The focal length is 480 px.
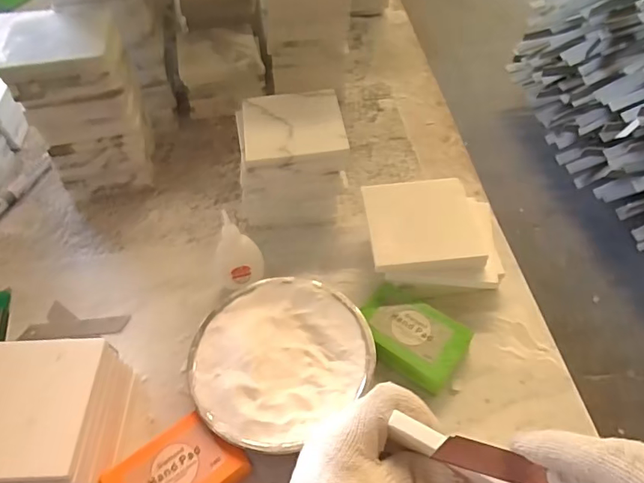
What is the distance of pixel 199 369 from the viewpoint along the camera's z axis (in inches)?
15.48

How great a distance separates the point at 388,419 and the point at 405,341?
4.59 inches

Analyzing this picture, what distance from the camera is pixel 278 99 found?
1.687 feet

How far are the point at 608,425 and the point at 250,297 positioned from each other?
3.918 ft

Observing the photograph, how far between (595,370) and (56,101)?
137.7 centimetres

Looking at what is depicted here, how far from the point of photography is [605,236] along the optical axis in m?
1.51

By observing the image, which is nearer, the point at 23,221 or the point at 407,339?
the point at 407,339

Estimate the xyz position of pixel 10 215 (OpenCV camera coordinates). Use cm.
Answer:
(-37.6, -3.1, 58.2)

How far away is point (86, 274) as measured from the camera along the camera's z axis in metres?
0.51

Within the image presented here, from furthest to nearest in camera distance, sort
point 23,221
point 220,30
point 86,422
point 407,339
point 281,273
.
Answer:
point 220,30 > point 23,221 > point 281,273 > point 407,339 > point 86,422

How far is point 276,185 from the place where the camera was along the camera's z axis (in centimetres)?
48.7

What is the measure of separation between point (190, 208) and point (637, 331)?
132.3 centimetres

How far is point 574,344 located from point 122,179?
1270 millimetres

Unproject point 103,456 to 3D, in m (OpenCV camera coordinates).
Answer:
(-0.167, 0.165, 0.369)

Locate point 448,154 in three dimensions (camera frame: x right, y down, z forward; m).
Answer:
(0.162, -0.112, 0.619)

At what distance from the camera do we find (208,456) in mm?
360

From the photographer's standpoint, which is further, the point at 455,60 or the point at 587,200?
the point at 455,60

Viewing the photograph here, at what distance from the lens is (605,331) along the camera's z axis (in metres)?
1.35

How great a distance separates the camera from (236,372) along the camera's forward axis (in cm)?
38.6

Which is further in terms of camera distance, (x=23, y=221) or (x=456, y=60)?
(x=456, y=60)

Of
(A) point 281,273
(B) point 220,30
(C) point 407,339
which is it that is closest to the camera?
(C) point 407,339

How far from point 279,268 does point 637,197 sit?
1290mm

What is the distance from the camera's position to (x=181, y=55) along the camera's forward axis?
2.015 ft
